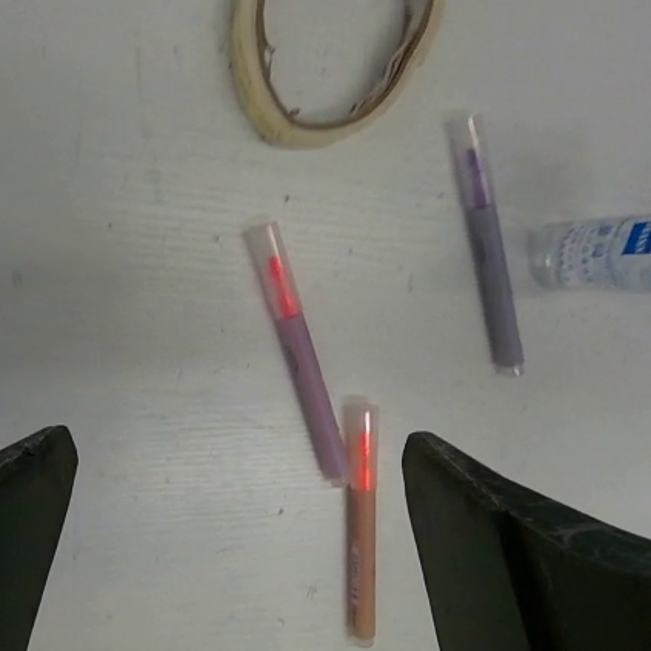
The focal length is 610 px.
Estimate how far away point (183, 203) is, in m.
0.244
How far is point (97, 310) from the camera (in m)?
0.242
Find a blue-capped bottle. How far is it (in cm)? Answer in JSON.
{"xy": [639, 251], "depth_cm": 22.8}
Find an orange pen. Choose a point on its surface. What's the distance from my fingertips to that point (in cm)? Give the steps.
Where the fingertips would meet: pixel (235, 443), depth ≈ 14.9 cm
Orange pen: pixel (360, 525), depth ≈ 28.1 cm
Forward = object depth − fingertip depth = 28.1 − 14.9 = 13.2 cm
Right of the fingertips ≈ 5.3 cm
Down from the fingertips ≈ 5.3 cm
Straight-line distance = √(forward² + right² + down²) = √(13.2² + 5.3² + 5.3²) = 15.2 cm
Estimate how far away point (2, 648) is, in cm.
11.1
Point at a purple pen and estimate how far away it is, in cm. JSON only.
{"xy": [300, 362], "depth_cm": 26.1}
